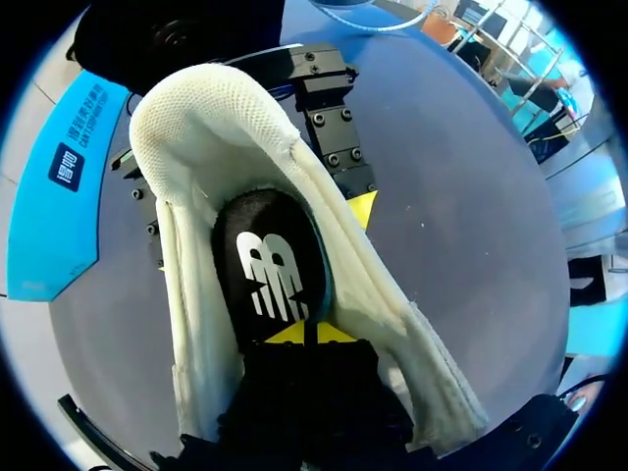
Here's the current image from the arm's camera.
[INFO] camera-to-black insole near column 271, row 266 distance: 0.09 m
[INFO] direct distance the black insole near column 271, row 266–the surface at column 156, row 370: 0.17 m
[INFO] closest to lens, the surface at column 393, row 258 or the surface at column 345, row 149: the surface at column 345, row 149
[INFO] the surface at column 298, row 115 → the surface at column 237, row 227 length: 0.14 m
[INFO] the surface at column 298, row 115 z-depth: 0.17 m
